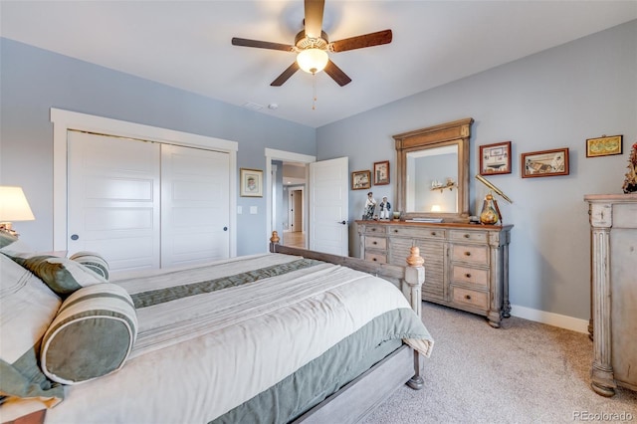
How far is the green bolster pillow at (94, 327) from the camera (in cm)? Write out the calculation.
Edges: (88, 285), (88, 380)
Real span ≈ 26.4 cm
Span in the image = 380 - 285 = 95 px
Focal length ≈ 260 px
Depth = focal length * real span / span in the image = 260 * 26.4 / 95 = 72.3 cm
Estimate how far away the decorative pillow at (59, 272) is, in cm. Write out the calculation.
Edges: (0, 252), (106, 281)
Real span ≈ 38.9 cm
Span in the image = sqrt((106 - 0)^2 + (281 - 252)^2) = 110 px
Depth = focal length * real span / span in the image = 260 * 38.9 / 110 = 91.9 cm
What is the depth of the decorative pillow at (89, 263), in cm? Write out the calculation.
Edges: (70, 256), (108, 278)
Real span ≈ 24.0 cm
Span in the image = sqrt((108 - 70)^2 + (278 - 256)^2) = 44 px
Depth = focal length * real span / span in the image = 260 * 24.0 / 44 = 141.8 cm
